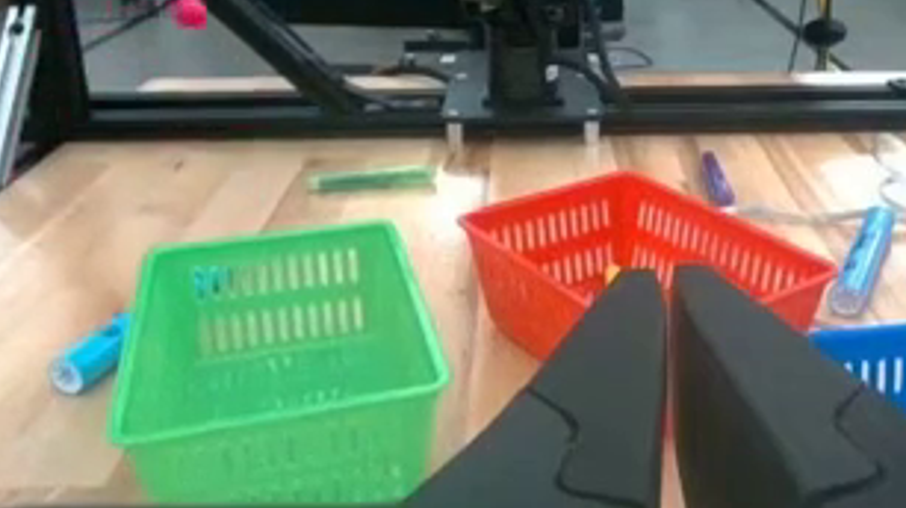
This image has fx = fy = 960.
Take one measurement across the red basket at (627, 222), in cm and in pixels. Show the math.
Physical size ≈ 14.7 cm
Opposite edges: (479, 277), (787, 242)
Size in pixels = √((787 - 479)² + (277 - 242)²) = 310 px
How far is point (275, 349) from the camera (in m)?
0.45
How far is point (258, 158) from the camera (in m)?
0.71
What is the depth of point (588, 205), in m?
0.51
